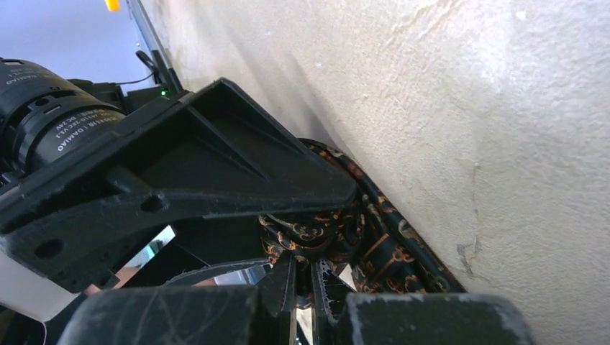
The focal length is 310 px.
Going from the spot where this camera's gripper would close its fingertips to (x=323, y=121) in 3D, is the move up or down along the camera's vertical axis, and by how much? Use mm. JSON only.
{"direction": "up", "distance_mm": 64}

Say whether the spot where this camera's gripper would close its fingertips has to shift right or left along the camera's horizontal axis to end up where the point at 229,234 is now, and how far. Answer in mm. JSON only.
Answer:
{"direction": "left", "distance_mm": 43}

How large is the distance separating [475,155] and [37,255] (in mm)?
140

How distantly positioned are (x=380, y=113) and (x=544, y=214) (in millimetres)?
64

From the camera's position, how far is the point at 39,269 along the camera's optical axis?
0.101 meters

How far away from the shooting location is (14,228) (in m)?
0.094

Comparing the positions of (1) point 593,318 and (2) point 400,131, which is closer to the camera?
(1) point 593,318

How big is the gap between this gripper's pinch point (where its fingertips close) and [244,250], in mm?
42

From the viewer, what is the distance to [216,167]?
0.130m

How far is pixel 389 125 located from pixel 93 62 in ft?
2.644

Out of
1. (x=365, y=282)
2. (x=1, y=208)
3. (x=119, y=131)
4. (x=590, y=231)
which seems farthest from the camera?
(x=365, y=282)

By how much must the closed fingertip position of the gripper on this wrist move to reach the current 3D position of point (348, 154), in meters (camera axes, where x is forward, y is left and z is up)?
(0.006, -0.021, 0.047)

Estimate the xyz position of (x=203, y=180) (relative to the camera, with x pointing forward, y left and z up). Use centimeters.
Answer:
(12.5, 4.3, -0.2)

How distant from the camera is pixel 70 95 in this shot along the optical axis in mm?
166

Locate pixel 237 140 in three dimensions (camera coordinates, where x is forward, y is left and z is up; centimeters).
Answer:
(14.1, 3.3, 1.6)

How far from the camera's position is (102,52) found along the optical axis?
0.687 metres

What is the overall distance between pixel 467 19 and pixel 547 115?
33mm

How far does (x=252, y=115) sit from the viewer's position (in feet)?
0.471

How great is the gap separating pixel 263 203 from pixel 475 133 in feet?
0.253

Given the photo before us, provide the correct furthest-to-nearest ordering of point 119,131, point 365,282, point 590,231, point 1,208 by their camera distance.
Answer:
1. point 365,282
2. point 119,131
3. point 1,208
4. point 590,231

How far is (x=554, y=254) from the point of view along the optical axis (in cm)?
8.3

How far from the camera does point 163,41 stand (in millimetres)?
489

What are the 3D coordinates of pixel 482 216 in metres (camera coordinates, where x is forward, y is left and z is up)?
(0.098, -0.055, -0.013)

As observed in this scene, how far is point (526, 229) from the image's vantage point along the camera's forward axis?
3.44 inches

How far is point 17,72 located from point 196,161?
0.130m

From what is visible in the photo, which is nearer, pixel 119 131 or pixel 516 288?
pixel 516 288
